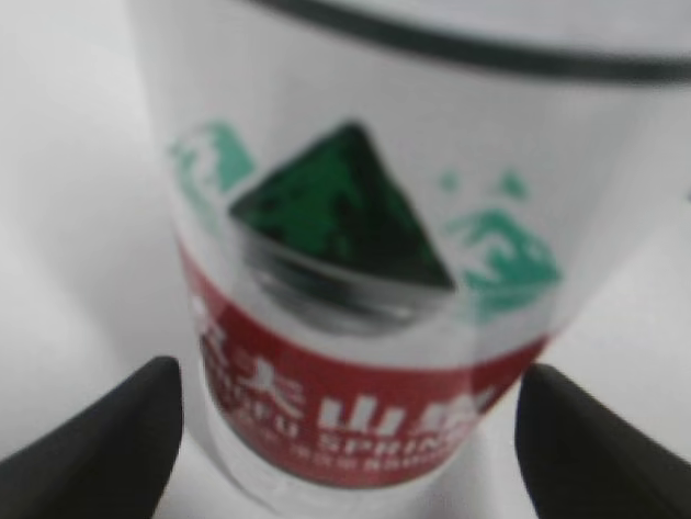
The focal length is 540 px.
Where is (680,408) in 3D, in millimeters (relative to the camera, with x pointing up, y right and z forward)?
(-42, 95, 156)

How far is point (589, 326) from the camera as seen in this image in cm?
17.1

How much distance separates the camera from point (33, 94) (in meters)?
0.215

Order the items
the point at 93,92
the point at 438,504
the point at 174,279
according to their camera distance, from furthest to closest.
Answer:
the point at 93,92
the point at 174,279
the point at 438,504

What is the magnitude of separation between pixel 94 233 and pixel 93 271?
16 mm

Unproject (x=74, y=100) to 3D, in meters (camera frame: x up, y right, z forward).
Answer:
(0.064, -0.109, 0.216)

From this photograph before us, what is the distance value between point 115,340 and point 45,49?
15.7 centimetres

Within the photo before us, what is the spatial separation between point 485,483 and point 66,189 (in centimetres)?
16.0

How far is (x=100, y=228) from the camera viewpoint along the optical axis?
17.6cm

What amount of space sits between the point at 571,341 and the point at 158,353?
0.122 m

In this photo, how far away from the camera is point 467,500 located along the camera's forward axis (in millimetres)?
135

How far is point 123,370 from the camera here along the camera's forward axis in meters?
0.147

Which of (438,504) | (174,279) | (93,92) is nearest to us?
(438,504)

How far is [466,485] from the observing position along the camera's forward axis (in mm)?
137

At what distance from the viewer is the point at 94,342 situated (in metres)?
0.151

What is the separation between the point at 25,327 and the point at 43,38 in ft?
0.509

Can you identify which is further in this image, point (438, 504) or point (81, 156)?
point (81, 156)

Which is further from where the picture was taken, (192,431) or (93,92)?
(93,92)

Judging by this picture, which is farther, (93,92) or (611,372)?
(93,92)

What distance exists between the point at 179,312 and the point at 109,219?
0.146 ft

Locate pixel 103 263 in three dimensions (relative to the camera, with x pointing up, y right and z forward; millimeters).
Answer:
(-1, -75, 167)

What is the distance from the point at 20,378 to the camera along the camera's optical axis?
142 mm

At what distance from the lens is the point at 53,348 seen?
0.148m
